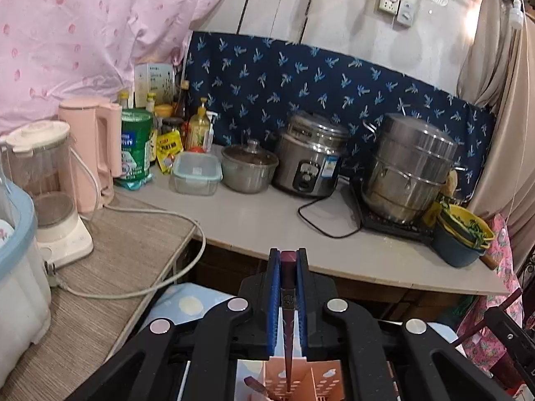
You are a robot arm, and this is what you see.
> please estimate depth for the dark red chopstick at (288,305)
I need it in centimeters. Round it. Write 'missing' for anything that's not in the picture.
12
